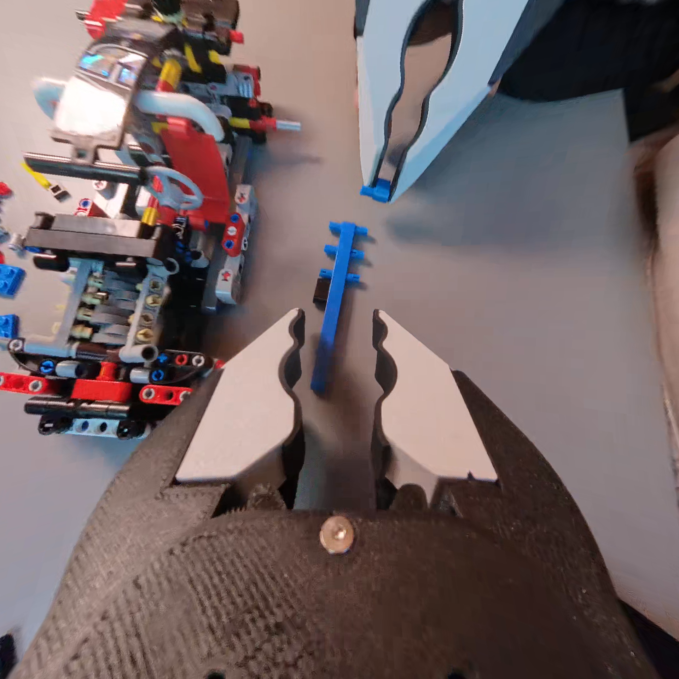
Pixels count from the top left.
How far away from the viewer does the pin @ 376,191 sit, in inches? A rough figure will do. 6 inches
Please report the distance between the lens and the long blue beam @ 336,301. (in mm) 160 millimetres
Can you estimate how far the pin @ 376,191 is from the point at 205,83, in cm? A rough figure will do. 13 centimetres
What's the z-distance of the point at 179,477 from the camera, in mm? 63 millimetres
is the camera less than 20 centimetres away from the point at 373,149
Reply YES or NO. YES
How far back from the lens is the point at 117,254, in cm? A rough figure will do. 11 centimetres
